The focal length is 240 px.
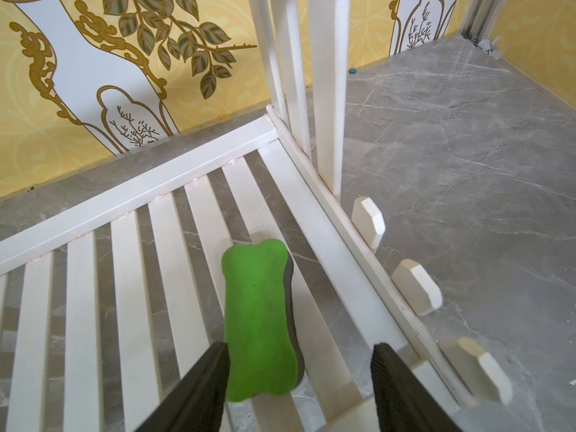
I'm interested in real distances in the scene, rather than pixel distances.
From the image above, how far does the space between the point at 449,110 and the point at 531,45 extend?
0.692ft

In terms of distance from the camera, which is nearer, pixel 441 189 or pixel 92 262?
pixel 92 262

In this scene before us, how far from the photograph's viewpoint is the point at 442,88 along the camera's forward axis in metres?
0.396

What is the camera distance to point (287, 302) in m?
0.124

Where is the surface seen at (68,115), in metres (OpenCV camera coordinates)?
(-0.343, -0.146, 0.391)

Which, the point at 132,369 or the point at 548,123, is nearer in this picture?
the point at 132,369

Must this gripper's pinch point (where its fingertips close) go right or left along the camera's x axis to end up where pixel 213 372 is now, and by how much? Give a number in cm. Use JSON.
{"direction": "left", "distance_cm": 2.9}

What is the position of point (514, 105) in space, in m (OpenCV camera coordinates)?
(0.346, -0.157, 0.359)

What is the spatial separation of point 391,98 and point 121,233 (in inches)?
16.37

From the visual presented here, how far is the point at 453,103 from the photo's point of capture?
0.377 metres

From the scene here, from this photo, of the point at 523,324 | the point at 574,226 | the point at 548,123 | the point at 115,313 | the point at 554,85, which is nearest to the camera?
the point at 115,313

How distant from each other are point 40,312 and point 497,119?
0.542 m

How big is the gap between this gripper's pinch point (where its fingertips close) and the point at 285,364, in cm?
1.8

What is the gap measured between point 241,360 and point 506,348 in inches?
10.18

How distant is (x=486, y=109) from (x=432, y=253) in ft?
0.833

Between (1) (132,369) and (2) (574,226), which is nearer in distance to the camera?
(1) (132,369)

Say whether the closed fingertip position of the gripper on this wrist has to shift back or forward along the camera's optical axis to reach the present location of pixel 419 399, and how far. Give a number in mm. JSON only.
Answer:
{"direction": "back", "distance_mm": 31}

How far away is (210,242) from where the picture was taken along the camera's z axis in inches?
6.65

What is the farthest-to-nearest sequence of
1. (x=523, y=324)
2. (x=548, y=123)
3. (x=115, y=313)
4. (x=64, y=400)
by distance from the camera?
(x=548, y=123) → (x=523, y=324) → (x=115, y=313) → (x=64, y=400)

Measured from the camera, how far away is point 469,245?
0.890ft

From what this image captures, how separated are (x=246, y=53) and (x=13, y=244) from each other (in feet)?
1.220

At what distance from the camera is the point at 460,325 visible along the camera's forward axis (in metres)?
0.236

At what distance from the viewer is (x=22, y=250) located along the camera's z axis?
179 mm

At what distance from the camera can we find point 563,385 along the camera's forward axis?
0.668ft

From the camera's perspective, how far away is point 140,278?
0.539ft

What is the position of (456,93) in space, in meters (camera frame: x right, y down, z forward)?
(0.273, -0.186, 0.387)

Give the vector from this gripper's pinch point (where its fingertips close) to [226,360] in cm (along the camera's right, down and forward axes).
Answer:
(-2.8, 0.2, 0.2)
